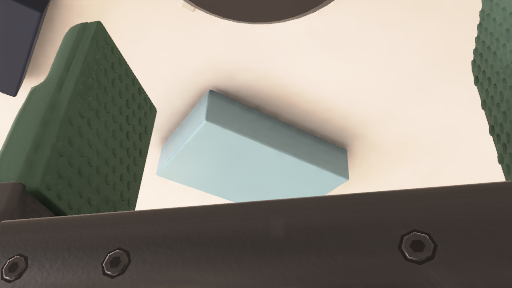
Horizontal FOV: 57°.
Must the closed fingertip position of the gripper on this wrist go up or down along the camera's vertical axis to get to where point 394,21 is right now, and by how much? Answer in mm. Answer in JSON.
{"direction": "up", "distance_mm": 47}

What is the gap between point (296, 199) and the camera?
0.229 ft

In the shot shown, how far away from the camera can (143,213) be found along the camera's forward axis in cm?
7.5

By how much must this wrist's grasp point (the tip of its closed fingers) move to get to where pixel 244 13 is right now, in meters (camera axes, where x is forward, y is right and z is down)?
(0.066, -0.014, -0.027)

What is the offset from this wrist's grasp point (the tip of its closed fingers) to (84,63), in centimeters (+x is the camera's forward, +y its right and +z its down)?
(-1.4, -5.1, 0.7)

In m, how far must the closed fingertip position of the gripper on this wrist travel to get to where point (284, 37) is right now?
0.175

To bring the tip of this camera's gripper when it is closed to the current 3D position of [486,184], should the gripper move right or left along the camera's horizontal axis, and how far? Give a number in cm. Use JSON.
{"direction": "right", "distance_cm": 2.2}

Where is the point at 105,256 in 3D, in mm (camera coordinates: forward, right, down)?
(72, -23, 17)

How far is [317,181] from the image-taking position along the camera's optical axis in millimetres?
378

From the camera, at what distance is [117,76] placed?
0.130m

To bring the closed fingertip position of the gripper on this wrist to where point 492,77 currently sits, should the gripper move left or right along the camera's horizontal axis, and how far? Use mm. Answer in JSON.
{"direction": "right", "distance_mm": 47}

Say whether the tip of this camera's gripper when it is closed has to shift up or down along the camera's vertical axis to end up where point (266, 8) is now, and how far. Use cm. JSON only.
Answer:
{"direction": "up", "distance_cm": 2.8}

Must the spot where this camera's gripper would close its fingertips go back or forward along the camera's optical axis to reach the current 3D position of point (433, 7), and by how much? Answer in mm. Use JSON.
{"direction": "forward", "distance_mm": 146}

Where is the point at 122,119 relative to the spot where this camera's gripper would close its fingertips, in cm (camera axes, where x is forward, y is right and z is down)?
(0.2, -4.7, 2.0)

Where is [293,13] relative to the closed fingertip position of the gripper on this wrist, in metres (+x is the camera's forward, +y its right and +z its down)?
(0.065, 0.006, -0.026)

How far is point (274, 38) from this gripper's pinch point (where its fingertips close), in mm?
176

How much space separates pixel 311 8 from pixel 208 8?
42mm

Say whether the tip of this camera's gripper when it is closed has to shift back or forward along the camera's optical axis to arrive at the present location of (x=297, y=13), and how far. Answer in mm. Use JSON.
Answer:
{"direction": "forward", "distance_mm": 65}
